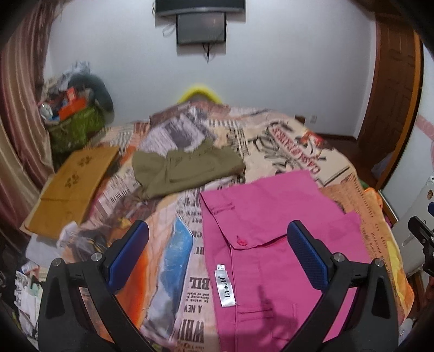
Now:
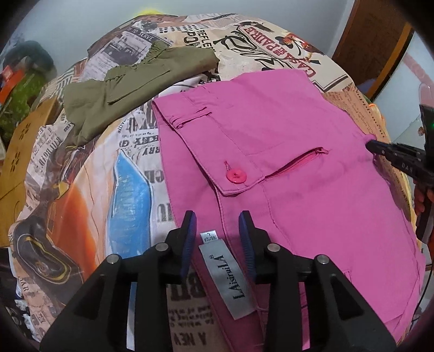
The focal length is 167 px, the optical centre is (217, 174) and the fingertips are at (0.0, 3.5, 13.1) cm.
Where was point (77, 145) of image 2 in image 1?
[141, 199]
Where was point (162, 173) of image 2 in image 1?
[201, 233]
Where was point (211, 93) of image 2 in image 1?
[237, 193]
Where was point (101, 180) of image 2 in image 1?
[163, 228]
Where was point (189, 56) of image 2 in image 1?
[227, 159]
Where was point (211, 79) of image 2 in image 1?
[239, 179]
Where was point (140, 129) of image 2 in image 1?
[190, 205]
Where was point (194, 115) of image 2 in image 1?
[224, 207]
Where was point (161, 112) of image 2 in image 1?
[205, 202]
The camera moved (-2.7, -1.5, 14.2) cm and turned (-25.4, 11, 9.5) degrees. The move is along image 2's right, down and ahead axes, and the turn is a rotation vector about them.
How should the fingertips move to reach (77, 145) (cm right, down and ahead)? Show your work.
In image 1: (141, 199)
Lens distortion: too large to triangulate
Depth ≈ 21.0 cm
Right of the camera ≈ -24.3 cm
Down from the camera ≈ -5.0 cm
From the fingertips = (right, down, depth) - fingertips = (-24.3, -5.0, 21.0) - (0.0, 3.5, 13.1) = (-24.3, -8.5, 7.9) cm
Is that point where the fingertips would close? no
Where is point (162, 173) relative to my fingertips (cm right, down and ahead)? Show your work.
In image 1: (201, 233)
Lens distortion: too large to triangulate
Depth ≈ 14.6 cm
Right of the camera ≈ -5.0 cm
Down from the camera ≈ -0.1 cm
From the fingertips = (right, down, depth) - fingertips = (-5.0, -0.1, 14.6) - (0.0, 3.5, 13.1) = (-5.0, -3.6, 1.5) cm
Is that point where the fingertips would close? no
